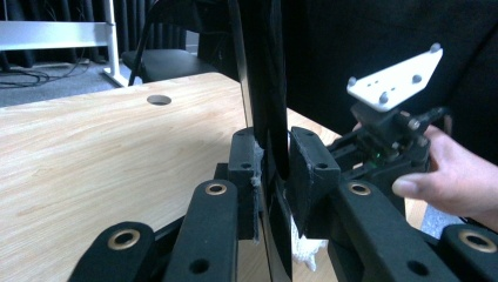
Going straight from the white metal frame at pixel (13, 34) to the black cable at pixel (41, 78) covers 33.5 cm.
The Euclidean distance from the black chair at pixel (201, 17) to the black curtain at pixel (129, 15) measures 123.4 cm.
